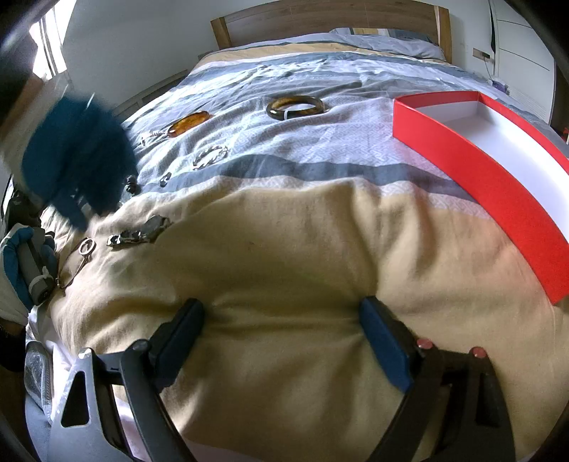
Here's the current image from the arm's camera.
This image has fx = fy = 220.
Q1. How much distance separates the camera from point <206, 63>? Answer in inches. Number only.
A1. 39.2

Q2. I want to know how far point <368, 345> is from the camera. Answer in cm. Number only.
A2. 8.2

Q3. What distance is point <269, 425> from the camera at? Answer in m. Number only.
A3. 0.063

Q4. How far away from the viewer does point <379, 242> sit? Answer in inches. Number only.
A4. 4.0

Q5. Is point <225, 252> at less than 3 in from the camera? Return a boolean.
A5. False

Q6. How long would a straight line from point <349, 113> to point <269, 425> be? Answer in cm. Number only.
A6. 28.2

